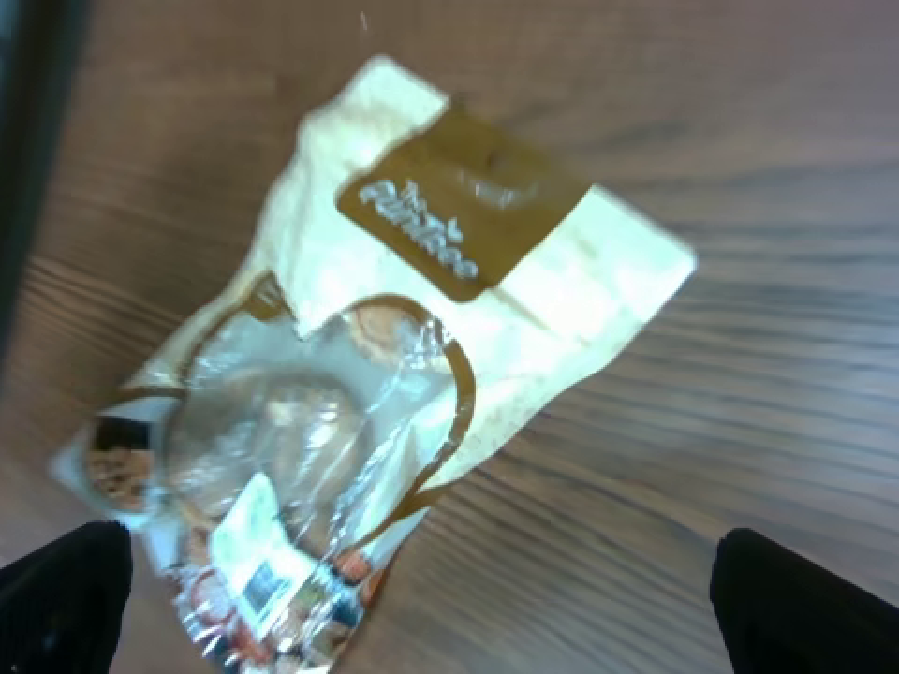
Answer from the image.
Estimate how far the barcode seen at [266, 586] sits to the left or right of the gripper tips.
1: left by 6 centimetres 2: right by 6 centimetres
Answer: 1
